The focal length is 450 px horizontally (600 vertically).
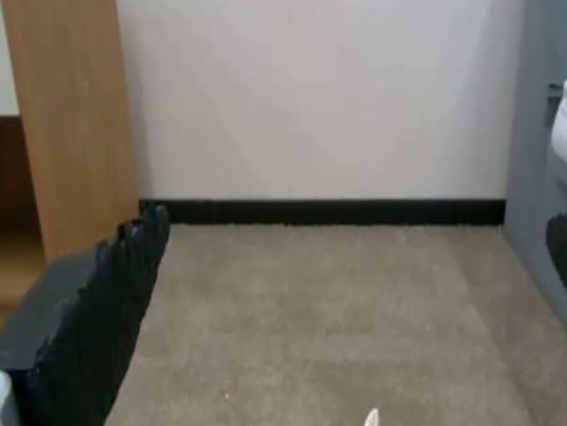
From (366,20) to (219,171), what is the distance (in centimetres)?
41.2

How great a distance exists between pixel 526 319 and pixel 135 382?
24.90 inches

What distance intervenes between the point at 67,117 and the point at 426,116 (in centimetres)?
69.7

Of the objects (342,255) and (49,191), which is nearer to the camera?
(49,191)

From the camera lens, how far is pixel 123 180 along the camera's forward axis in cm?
92.8

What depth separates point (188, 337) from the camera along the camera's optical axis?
74.0cm

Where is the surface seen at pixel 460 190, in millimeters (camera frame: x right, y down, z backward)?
(406, -38, -1003)

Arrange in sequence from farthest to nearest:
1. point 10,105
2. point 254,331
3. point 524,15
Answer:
1. point 524,15
2. point 254,331
3. point 10,105

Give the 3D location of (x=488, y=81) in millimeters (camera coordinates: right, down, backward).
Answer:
(442, -211, -936)

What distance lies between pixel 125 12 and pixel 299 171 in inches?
17.67

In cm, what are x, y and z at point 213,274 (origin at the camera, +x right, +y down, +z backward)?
(-13.5, 9.1, -89.0)

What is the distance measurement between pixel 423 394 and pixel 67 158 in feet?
1.985

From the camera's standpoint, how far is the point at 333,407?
603mm

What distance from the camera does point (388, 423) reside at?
0.572 meters

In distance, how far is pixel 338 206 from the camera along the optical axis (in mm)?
1034

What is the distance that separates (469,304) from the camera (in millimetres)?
774

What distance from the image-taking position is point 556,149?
66.8 centimetres

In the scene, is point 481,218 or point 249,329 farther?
point 481,218

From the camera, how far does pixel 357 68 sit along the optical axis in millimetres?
960

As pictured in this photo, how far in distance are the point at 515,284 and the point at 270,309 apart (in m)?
0.462

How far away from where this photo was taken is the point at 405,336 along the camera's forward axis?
71.3 cm

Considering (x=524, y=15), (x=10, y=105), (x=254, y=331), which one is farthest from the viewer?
(x=524, y=15)

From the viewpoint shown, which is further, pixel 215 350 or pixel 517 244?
pixel 517 244
